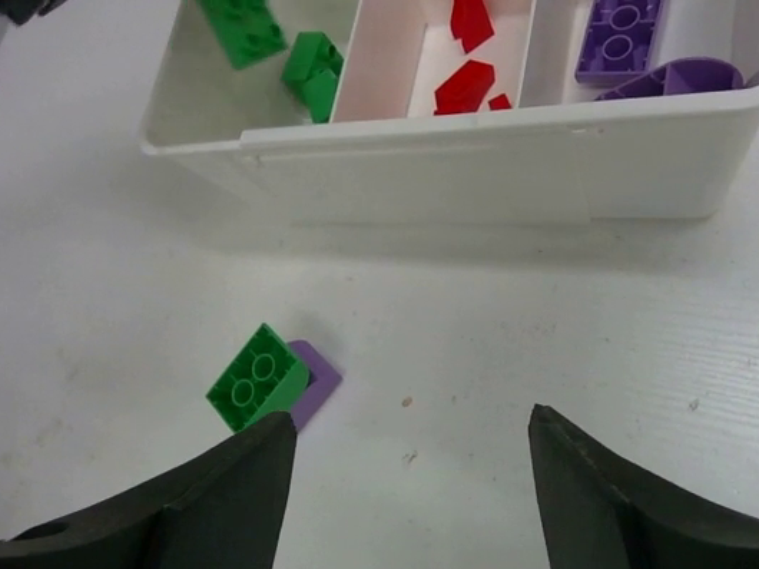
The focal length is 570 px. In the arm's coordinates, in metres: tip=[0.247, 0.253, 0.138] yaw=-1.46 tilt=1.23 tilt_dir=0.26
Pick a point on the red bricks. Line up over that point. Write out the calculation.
Red bricks: pixel (466, 91)
Where the gripper would land: (522, 468)
Error right in the picture ≈ -0.010 m
Error up in the picture ≈ 0.185 m
Picture right, in the arm's axes = (cos(yaw), sin(yaw)) = (cos(-1.46), sin(-1.46)) = (0.111, -0.994)
Picture up, in the arm's axes = (-sin(yaw), cos(yaw)) = (0.994, 0.111)
Move = error right × picture right + error up × picture up = -0.010 × (0.111, -0.994) + 0.185 × (0.994, 0.111) = (0.183, 0.030) m
Target = tip + move = (0.247, 0.253) + (0.183, 0.030) = (0.430, 0.283) m
Length of the move = √(0.183² + 0.030²) = 0.185 m
Already lined up (within 0.02 m)? 0.185 ≥ 0.02, so no
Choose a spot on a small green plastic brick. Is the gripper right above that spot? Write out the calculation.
Small green plastic brick: pixel (257, 376)
Where the gripper would land: (522, 468)
Error right in the picture ≈ -0.116 m
Error up in the picture ≈ 0.044 m
Picture right, in the arm's axes = (cos(yaw), sin(yaw)) = (cos(-1.46), sin(-1.46)) = (0.111, -0.994)
Picture up, in the arm's axes = (-sin(yaw), cos(yaw)) = (0.994, 0.111)
Move = error right × picture right + error up × picture up = -0.116 × (0.111, -0.994) + 0.044 × (0.994, 0.111) = (0.031, 0.120) m
Target = tip + move = (0.247, 0.253) + (0.031, 0.120) = (0.278, 0.373) m
Length of the move = √(0.031² + 0.120²) = 0.124 m
Lined up (within 0.02 m)? 0.124 ≥ 0.02, so no
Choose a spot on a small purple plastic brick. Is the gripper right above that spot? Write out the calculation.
Small purple plastic brick: pixel (315, 384)
Where the gripper would land: (522, 468)
Error right in the picture ≈ -0.097 m
Error up in the picture ≈ 0.044 m
Picture right, in the arm's axes = (cos(yaw), sin(yaw)) = (cos(-1.46), sin(-1.46)) = (0.111, -0.994)
Picture up, in the arm's axes = (-sin(yaw), cos(yaw)) = (0.994, 0.111)
Move = error right × picture right + error up × picture up = -0.097 × (0.111, -0.994) + 0.044 × (0.994, 0.111) = (0.033, 0.101) m
Target = tip + move = (0.247, 0.253) + (0.033, 0.101) = (0.280, 0.354) m
Length of the move = √(0.033² + 0.101²) = 0.106 m
Lined up (within 0.02 m)? 0.106 ≥ 0.02, so no
